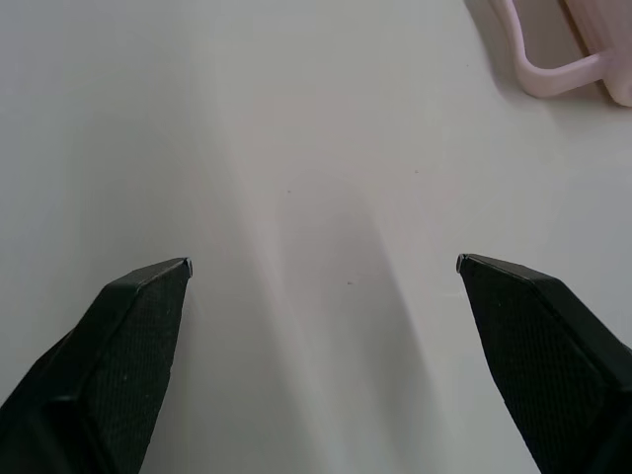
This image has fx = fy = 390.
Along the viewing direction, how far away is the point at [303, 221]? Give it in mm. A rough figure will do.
approx. 146 mm

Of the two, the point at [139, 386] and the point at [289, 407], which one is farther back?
the point at [289, 407]

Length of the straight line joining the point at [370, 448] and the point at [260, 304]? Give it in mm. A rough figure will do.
approx. 57 mm

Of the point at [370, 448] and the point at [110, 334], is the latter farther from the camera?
nope

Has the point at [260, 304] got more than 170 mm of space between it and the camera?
nope

